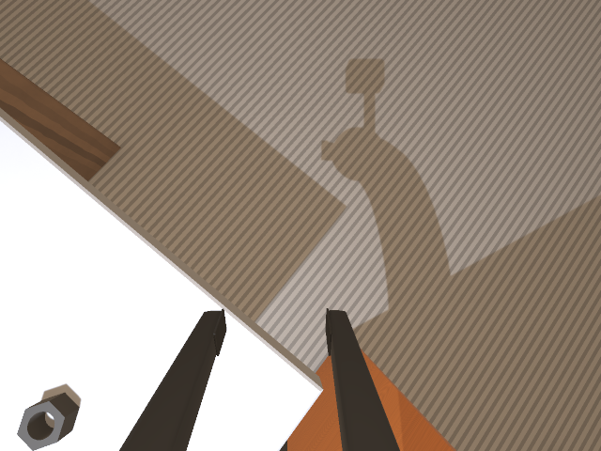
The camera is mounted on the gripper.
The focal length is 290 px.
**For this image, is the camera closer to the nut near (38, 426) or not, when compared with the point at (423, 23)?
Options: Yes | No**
Yes

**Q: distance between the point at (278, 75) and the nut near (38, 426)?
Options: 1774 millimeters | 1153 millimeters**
1153 millimeters

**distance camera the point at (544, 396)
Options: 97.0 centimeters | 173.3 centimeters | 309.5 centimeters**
97.0 centimeters

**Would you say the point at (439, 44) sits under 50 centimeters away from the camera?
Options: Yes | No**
No

